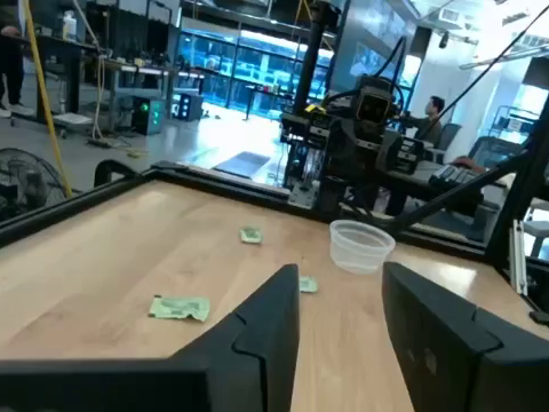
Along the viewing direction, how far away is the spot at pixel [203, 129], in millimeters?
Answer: 5227
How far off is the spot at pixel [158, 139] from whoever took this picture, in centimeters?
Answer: 460.2
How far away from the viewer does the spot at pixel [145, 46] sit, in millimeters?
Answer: 4541
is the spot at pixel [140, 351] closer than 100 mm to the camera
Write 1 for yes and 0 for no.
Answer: 0
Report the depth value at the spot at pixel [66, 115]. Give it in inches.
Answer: 171.7
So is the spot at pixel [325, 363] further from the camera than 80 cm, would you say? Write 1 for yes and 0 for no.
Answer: 0
